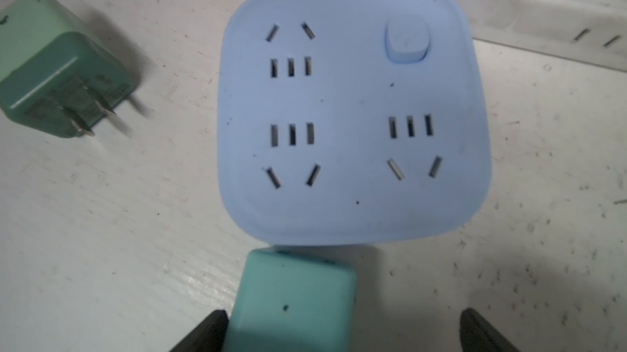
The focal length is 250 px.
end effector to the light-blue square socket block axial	0.030 m
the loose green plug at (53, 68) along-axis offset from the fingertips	0.048 m
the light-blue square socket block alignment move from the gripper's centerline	Right by 0.002 m, up by 0.066 m
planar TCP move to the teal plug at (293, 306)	Left by 0.015 m, up by 0.017 m
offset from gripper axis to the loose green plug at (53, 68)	Left by 0.114 m, up by 0.078 m
